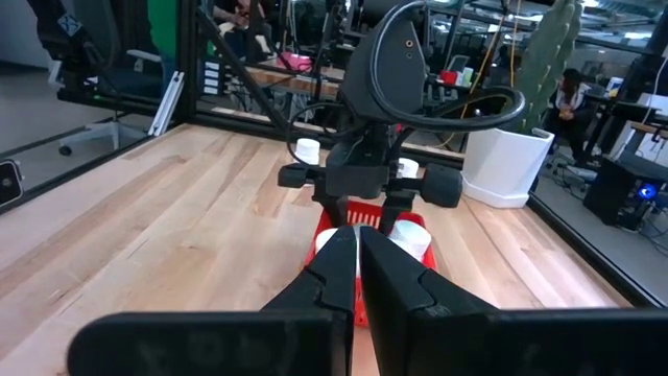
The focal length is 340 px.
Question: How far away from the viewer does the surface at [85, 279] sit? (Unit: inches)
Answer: 11.7 in

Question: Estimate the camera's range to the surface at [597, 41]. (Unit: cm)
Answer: 368.9 cm

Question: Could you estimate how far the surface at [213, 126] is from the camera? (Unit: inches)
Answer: 29.5 in

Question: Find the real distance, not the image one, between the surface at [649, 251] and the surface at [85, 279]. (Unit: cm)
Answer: 344.0 cm

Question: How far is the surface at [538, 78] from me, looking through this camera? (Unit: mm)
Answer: 560 mm

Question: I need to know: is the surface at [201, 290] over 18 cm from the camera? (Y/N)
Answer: Y

